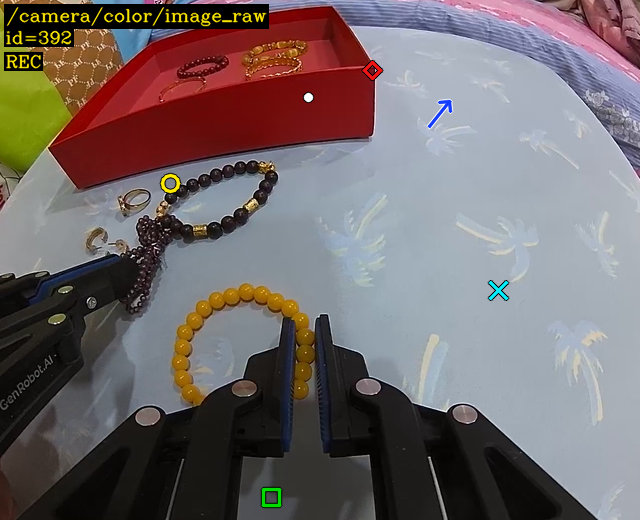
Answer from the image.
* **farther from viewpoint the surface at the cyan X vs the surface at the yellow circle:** the surface at the yellow circle
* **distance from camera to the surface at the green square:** 9 cm
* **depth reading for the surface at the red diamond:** 15 cm
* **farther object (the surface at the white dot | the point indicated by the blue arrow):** the point indicated by the blue arrow
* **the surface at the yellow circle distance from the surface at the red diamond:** 15 cm
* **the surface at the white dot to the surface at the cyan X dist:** 14 cm
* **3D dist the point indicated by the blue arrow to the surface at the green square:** 28 cm
